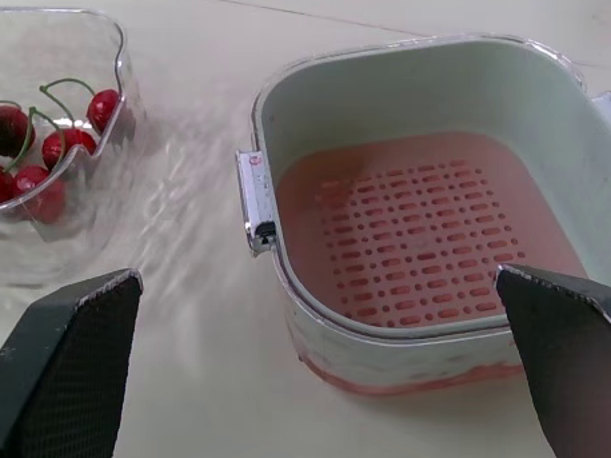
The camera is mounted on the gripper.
- the point at [218, 274] range from camera (cm): 26.9
- camera depth of the point at [464, 146] (cm): 28.5
- range the point at [218, 274] to the point at [122, 212] (cm): 7.1
- the point at [562, 90] or the point at [122, 212] farther away: point at [122, 212]
- the point at [348, 202] camera distance (cm): 27.2
- the point at [382, 430] camera distance (cm): 21.7
